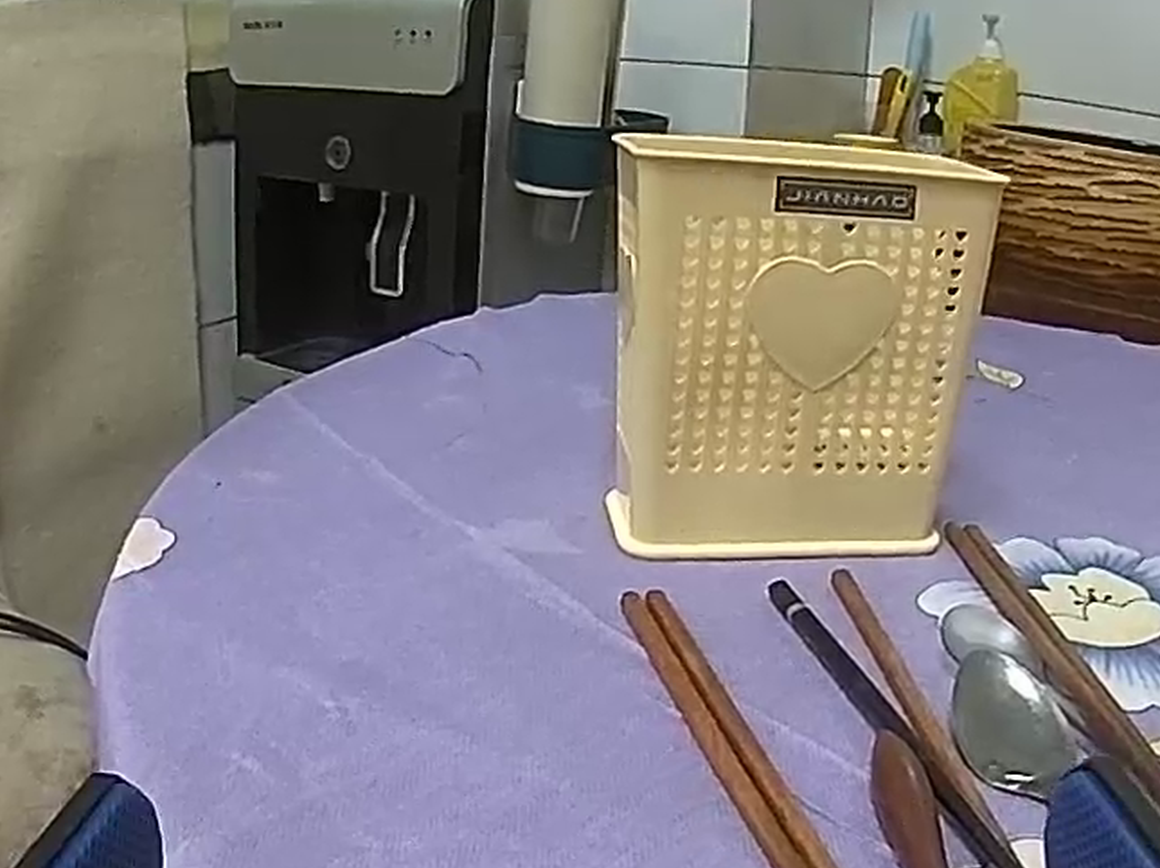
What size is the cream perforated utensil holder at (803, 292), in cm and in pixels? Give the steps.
True size ~ 13.6 cm
Edges: (618, 344), (971, 355)
Size in the image = sqrt((971 - 618)**2 + (355 - 344)**2) = 353 px
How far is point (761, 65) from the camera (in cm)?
113.3
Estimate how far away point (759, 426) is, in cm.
41.0
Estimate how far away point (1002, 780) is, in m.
0.294
